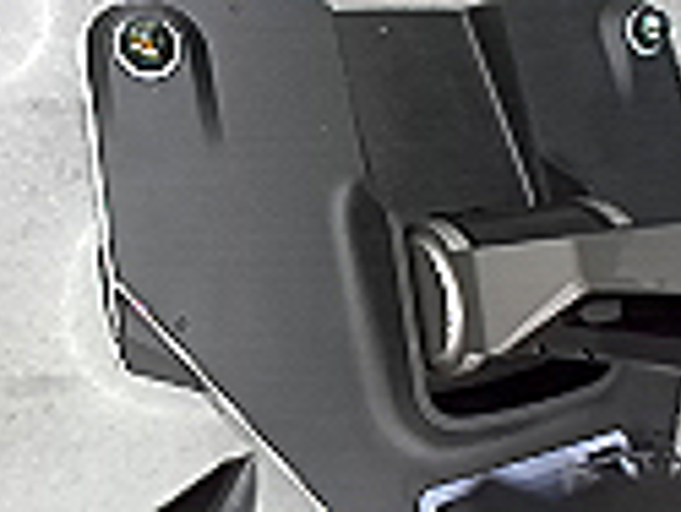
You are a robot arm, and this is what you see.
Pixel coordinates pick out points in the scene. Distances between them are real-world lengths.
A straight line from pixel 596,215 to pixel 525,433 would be 20 cm long.
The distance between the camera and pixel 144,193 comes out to 40 cm.
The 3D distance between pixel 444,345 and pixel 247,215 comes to 19 cm.
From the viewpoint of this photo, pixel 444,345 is 37 cm away.
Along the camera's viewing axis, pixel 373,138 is 50 cm out.
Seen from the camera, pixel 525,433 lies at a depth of 45 cm.
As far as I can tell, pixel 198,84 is 42 cm from the camera.
